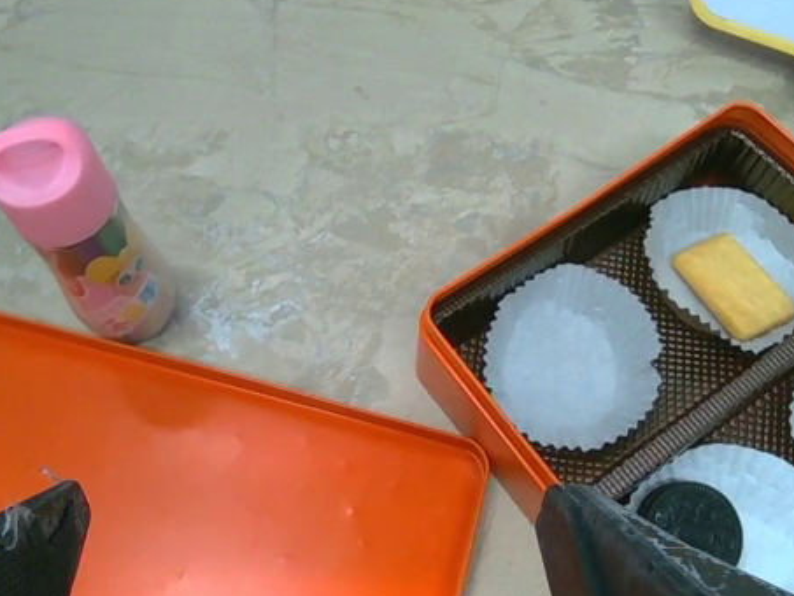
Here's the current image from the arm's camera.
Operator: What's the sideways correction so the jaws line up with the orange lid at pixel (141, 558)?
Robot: 9.5 cm to the left
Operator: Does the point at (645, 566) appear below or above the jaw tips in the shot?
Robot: below
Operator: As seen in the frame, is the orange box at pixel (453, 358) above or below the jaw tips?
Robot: above
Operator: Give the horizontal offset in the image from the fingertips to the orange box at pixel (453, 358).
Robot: 4.3 cm to the right
